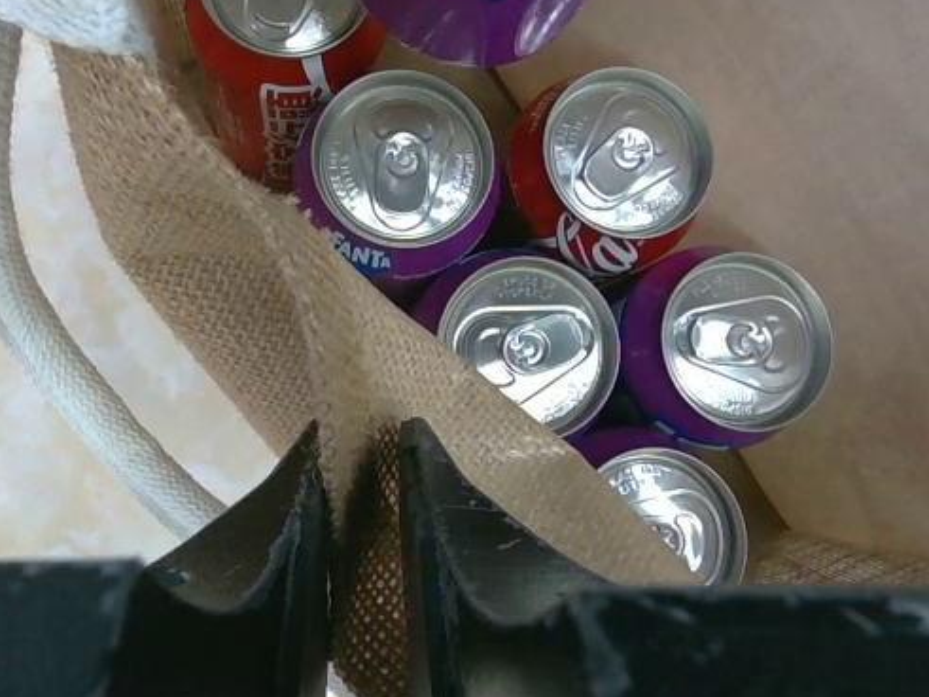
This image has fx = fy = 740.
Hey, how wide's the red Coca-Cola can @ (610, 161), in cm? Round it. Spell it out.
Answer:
six centimetres
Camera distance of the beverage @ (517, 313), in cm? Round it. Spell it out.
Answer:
twenty-one centimetres
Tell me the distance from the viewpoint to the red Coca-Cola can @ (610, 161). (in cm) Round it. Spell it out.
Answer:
twenty-two centimetres
